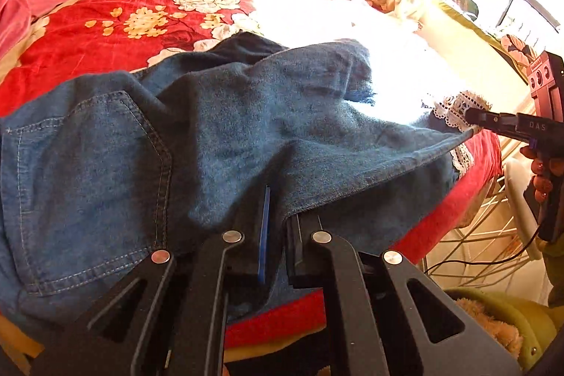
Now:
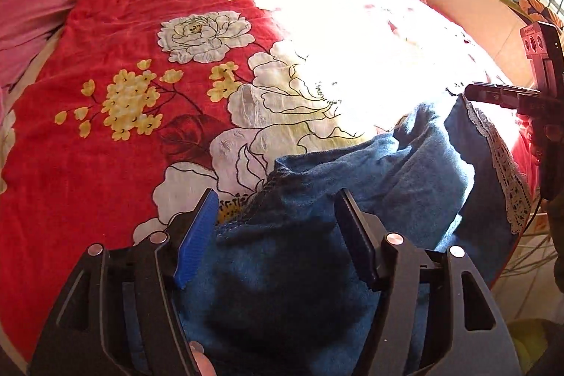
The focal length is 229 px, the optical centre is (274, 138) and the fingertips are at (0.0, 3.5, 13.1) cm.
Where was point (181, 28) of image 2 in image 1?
out of view
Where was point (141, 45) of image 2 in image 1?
out of view
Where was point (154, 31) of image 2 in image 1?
out of view
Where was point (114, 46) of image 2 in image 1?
out of view
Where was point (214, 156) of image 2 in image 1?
[196, 47]
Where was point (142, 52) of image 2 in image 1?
[159, 2]
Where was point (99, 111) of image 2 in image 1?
[122, 23]
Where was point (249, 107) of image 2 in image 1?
[225, 32]
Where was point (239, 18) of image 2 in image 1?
out of view
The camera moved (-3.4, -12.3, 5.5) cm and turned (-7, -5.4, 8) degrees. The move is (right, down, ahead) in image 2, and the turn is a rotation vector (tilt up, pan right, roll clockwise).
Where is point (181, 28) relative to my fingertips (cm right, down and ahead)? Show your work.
In image 1: out of view, so can't triangulate
Estimated depth: about 23.2 cm
Right of the camera: about -11.0 cm
Down from the camera: about -13.0 cm
Offset = (right, down, depth) - fingertips = (-11.0, -13.0, 23.2) - (0.0, 3.5, 13.1) = (-11.0, -16.5, 10.1) cm
Is that point where the fingertips would close? no
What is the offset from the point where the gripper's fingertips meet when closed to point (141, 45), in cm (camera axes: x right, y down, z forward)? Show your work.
In image 1: out of view, so can't triangulate
Estimated depth: about 21.4 cm
Right of the camera: about -15.2 cm
Down from the camera: about -10.6 cm
Offset = (right, down, depth) - fingertips = (-15.2, -10.6, 21.4) - (0.0, 3.5, 13.1) = (-15.2, -14.1, 8.3) cm
Is that point where the fingertips would close? no
